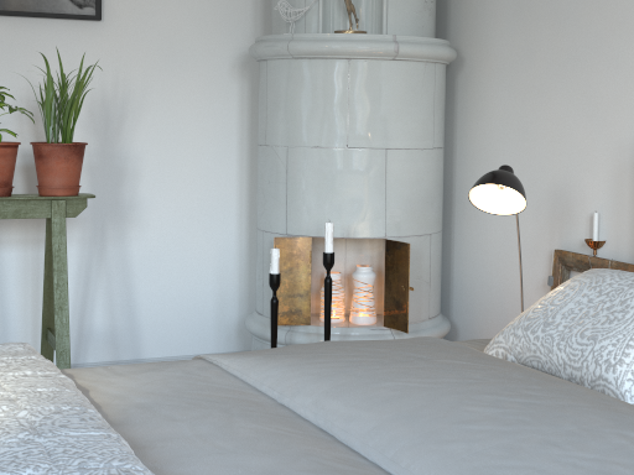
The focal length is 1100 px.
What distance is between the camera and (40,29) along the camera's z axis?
4.10 metres

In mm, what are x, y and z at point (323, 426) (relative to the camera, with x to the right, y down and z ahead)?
(12, 307, 1815)

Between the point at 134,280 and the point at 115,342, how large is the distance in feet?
0.82

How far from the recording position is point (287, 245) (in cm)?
388

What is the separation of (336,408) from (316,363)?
26 centimetres

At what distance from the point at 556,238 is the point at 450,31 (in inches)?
41.6

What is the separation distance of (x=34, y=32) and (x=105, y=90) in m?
0.34

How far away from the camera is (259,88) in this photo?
161 inches

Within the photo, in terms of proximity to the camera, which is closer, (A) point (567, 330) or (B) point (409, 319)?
(A) point (567, 330)

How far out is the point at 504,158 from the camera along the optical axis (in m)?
3.94

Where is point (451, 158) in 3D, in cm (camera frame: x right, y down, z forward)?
(53, -31, 430)

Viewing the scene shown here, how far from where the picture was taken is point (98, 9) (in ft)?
13.6

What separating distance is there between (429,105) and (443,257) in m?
0.73

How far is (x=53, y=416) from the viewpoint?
165 cm

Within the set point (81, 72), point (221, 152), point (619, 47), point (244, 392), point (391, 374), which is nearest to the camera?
point (391, 374)

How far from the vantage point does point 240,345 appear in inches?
179

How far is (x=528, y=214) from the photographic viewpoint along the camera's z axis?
12.5 ft

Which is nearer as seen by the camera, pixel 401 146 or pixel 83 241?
pixel 401 146

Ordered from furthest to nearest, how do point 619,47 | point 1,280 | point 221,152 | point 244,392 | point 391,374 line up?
1. point 221,152
2. point 1,280
3. point 619,47
4. point 244,392
5. point 391,374

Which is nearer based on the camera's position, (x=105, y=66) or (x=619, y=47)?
(x=619, y=47)

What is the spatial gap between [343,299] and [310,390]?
204 cm

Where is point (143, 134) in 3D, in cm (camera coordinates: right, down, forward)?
(-68, -40, 429)

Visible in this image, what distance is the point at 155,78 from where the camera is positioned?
4285mm
